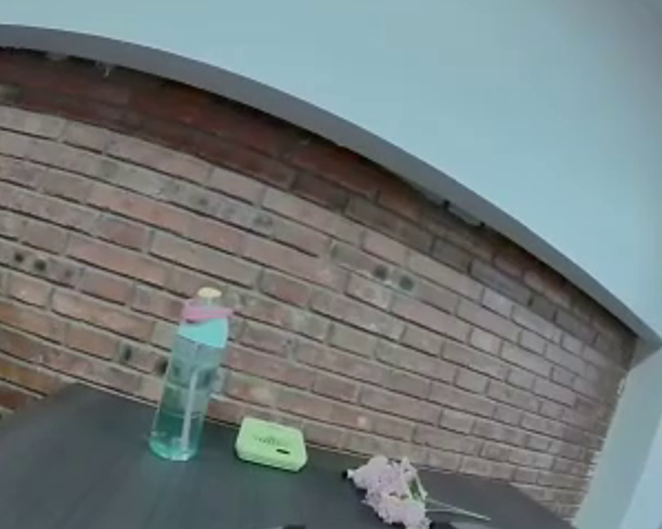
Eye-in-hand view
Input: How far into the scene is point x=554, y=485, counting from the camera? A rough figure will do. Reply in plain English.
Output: 85 cm or so.
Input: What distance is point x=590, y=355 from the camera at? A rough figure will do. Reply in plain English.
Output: Somewhere near 94 cm.
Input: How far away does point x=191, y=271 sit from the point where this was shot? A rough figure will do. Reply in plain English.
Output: Somewhere near 71 cm.
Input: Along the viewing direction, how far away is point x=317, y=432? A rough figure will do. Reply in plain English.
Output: About 71 cm from the camera.
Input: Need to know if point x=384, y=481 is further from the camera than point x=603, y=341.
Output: No.
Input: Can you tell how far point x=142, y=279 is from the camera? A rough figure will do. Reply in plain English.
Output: Close to 69 cm.
